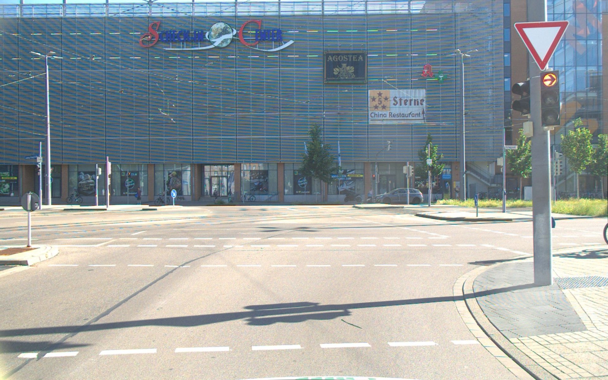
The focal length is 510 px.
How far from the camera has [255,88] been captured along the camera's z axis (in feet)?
206

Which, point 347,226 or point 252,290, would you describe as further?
point 347,226

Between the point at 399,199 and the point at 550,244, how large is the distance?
31022 millimetres

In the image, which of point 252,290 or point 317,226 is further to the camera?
point 317,226

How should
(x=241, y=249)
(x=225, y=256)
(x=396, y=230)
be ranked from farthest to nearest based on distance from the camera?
1. (x=396, y=230)
2. (x=241, y=249)
3. (x=225, y=256)

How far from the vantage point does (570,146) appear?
1724 inches

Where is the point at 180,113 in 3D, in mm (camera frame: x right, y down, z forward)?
(-15894, -8633, 63108)

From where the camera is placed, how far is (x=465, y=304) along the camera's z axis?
710 cm

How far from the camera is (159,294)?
285 inches

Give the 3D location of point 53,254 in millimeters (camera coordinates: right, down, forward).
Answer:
(-5303, 1328, 10611)

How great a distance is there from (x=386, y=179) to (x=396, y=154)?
13.3 feet

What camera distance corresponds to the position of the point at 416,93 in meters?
62.3

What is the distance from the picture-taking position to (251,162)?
62.6m

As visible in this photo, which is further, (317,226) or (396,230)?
(317,226)

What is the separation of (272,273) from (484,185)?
196ft

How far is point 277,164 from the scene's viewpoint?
63145mm

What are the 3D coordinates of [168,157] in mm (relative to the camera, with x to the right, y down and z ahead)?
(-17215, -3394, 62862)

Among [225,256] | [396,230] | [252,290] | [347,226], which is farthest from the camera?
[347,226]

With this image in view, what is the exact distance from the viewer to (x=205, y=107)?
2474 inches

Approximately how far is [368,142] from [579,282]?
55010 millimetres

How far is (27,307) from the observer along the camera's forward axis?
6.34 m

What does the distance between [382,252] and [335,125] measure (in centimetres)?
5141

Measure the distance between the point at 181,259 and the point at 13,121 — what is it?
63.2 metres
